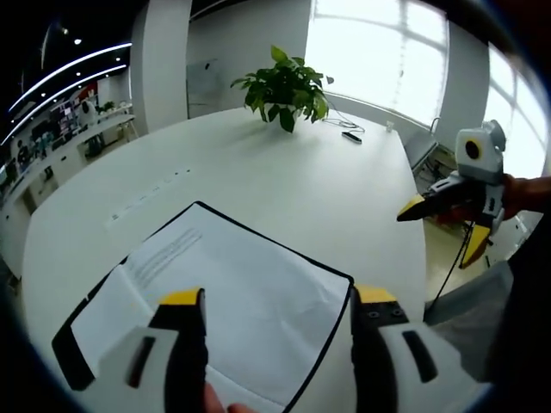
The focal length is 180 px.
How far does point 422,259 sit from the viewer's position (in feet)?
0.868

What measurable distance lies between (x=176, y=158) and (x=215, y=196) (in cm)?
26.1

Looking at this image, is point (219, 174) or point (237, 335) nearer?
point (237, 335)

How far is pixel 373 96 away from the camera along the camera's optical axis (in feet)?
5.469

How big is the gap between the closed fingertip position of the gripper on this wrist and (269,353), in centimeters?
10.6

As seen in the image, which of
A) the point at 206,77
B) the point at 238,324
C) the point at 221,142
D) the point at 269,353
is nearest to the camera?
the point at 269,353

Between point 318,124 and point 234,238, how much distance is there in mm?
889

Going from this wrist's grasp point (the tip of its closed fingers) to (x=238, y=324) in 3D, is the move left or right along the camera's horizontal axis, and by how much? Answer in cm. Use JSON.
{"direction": "left", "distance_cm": 4.8}

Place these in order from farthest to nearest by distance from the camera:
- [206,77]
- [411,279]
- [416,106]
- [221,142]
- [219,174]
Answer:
1. [206,77]
2. [416,106]
3. [221,142]
4. [219,174]
5. [411,279]

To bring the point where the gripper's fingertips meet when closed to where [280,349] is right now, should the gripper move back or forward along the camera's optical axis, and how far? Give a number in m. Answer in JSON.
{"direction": "forward", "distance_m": 0.037}

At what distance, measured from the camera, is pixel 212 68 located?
221.3cm

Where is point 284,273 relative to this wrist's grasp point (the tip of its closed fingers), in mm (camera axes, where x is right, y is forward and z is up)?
(6, 116, -30)

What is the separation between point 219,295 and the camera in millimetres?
198

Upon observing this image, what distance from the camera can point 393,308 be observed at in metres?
0.066

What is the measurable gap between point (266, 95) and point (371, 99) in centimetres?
182.0

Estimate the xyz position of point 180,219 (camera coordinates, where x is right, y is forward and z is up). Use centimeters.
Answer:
(-17.5, 29.4, -2.4)

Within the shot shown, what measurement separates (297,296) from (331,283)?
5.2 cm

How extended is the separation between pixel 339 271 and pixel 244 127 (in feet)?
2.386

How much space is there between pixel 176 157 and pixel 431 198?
0.632 m

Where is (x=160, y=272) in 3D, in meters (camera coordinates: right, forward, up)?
(-0.166, 0.206, -0.093)

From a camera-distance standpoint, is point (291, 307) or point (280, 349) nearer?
point (280, 349)

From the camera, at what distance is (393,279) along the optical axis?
0.775ft

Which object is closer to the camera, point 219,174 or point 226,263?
point 226,263

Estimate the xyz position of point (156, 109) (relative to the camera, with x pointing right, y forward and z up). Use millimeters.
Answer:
(-1710, 1859, 1365)

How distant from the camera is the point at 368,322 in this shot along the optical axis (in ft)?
0.201

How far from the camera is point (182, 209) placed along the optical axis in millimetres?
322

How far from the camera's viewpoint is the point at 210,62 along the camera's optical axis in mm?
2151
